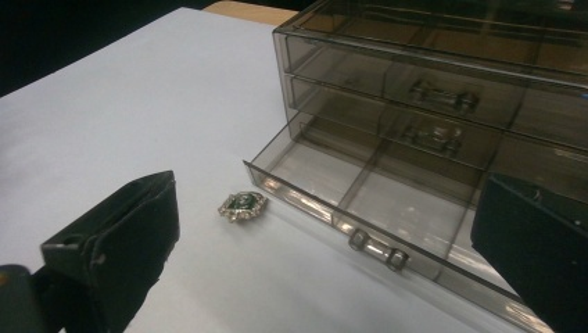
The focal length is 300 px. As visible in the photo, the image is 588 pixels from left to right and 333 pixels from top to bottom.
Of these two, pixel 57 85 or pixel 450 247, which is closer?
pixel 450 247

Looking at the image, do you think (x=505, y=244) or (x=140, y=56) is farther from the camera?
(x=140, y=56)

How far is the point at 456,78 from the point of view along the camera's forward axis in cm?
16.0

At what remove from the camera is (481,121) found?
0.548 ft

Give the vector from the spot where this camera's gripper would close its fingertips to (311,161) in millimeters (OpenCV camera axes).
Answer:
(7, -10, 149)

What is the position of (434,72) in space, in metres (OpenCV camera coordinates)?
(0.078, -0.051, 0.165)

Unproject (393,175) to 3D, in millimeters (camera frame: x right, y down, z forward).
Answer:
(79, 7, 238)

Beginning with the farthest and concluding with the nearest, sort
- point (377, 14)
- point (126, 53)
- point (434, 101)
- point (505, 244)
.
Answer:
point (126, 53) → point (377, 14) → point (434, 101) → point (505, 244)

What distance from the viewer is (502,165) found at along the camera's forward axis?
0.580ft

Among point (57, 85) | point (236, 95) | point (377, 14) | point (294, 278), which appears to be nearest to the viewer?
point (294, 278)

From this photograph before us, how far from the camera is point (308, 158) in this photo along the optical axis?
0.263m

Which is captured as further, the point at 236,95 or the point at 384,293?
the point at 236,95

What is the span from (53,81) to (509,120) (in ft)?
1.771

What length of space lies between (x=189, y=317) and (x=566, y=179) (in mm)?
231

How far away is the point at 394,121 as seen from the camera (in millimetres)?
201

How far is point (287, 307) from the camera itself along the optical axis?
7.24 inches

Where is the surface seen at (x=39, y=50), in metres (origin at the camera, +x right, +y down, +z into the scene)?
(-0.455, -0.207, 0.537)

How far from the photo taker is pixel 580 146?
0.484ft

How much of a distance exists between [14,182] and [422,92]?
36.9 centimetres

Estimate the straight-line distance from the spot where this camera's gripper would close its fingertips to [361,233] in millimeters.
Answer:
91

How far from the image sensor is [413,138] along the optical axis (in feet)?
0.644

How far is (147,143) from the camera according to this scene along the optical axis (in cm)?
30.6

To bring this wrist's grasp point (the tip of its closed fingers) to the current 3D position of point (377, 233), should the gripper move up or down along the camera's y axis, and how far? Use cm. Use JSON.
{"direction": "down", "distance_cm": 3.4}

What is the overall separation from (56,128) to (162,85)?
129mm

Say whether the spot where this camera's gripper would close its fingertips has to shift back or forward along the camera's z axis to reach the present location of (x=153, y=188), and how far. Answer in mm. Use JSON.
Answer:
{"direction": "back", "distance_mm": 37}

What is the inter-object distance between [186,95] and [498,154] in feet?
1.043

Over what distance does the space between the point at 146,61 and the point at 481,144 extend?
0.435 meters
